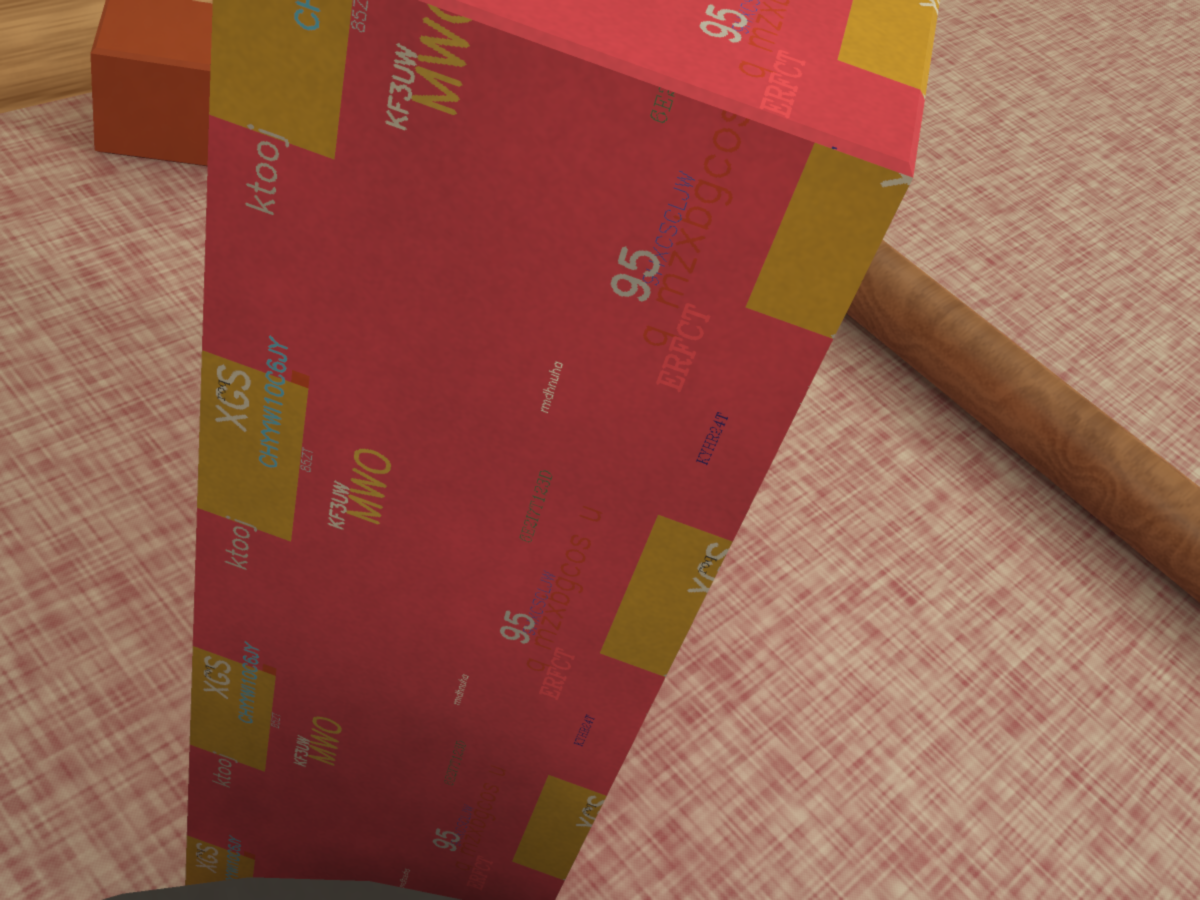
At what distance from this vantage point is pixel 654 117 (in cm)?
11.7

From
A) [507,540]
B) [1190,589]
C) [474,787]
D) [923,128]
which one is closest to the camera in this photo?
[507,540]

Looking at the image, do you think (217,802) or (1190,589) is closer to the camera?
(217,802)

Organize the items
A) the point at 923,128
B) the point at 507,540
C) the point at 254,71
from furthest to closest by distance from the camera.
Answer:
1. the point at 923,128
2. the point at 507,540
3. the point at 254,71

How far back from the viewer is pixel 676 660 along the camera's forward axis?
0.321 metres

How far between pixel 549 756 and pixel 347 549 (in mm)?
45

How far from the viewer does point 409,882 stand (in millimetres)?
228

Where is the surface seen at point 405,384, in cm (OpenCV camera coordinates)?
(-2.2, -0.7, 14.7)

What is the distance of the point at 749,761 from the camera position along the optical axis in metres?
0.307

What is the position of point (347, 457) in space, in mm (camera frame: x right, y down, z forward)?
(-30, 1, 158)

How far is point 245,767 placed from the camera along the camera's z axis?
0.215 m

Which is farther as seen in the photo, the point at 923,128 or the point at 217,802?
the point at 923,128

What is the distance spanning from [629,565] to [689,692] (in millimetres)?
164

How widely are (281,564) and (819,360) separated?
8.1 centimetres

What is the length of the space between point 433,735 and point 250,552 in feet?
0.133

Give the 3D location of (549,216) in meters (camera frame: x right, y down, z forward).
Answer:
(-0.005, -0.022, 0.127)

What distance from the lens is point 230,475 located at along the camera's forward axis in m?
0.166

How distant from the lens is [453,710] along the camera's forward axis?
0.619 feet

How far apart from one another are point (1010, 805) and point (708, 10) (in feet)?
0.803

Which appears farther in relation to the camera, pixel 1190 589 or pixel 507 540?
pixel 1190 589

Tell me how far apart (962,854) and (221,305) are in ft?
0.748

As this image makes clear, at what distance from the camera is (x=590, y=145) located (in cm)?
12.1

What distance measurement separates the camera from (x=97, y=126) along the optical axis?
38.9 cm
